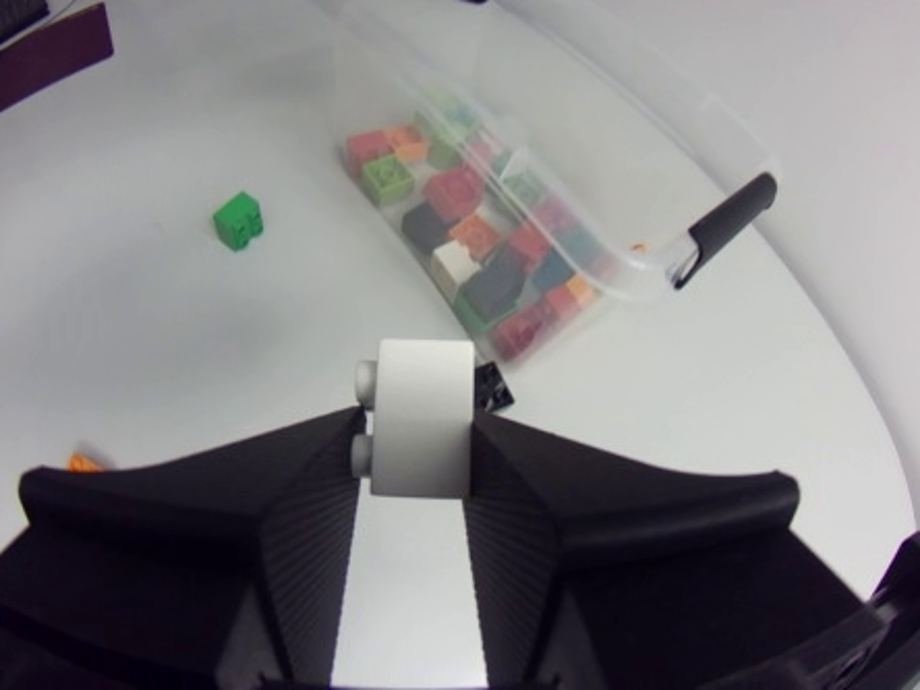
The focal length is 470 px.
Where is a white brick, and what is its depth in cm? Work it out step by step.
Position in the image: (425, 392)
Edge pixels: (414, 340), (414, 498)
Apparent size = 498 - 340 = 158 px
Physical size ≈ 3.2 cm
Depth = focal length * physical size / apparent size = 470 * 3.2 / 158 = 9.5 cm
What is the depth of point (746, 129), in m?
0.227
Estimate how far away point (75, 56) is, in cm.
46.6
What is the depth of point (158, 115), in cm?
41.3
